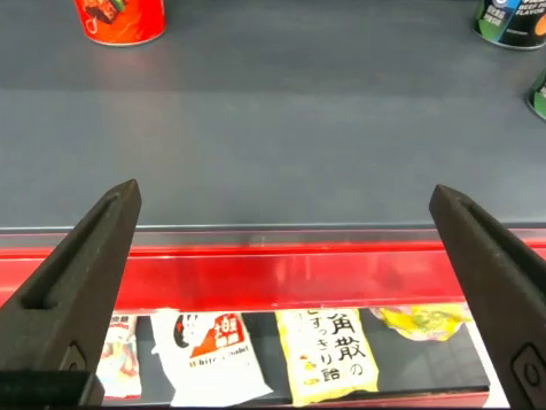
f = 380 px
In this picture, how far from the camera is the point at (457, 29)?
33.8 centimetres.
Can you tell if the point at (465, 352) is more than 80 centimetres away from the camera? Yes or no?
No.
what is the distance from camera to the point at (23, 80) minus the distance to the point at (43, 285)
16.8 centimetres.
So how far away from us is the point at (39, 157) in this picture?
20.4 centimetres.
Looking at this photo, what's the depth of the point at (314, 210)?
18.9 centimetres.
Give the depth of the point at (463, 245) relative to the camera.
11.0 centimetres.
